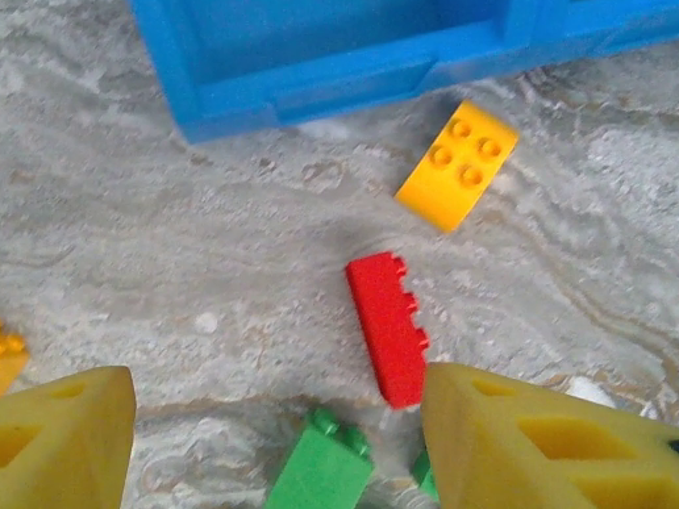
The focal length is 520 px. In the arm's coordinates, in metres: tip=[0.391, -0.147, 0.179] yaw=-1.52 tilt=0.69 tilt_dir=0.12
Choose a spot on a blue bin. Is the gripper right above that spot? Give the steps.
Blue bin: pixel (340, 92)
Spot straight below the gripper: (294, 353)
Error right in the picture: about 0.023 m
Error up in the picture: about 0.111 m
Picture right, in the arm's axes = (cos(yaw), sin(yaw)) = (cos(-1.52), sin(-1.52)) = (0.051, -0.999)
Picture up, in the arm's axes = (-sin(yaw), cos(yaw)) = (0.999, 0.051)
Move = error right * picture right + error up * picture up = 0.023 * (0.051, -0.999) + 0.111 * (0.999, 0.051) = (0.112, -0.017) m
New position = tip + move = (0.391, -0.147) + (0.112, -0.017) = (0.503, -0.164) m
Distance to move = sqrt(0.112^2 + (-0.017)^2) = 0.113 m
Lined up (within 0.02 m)? 0.113 >= 0.02, so no
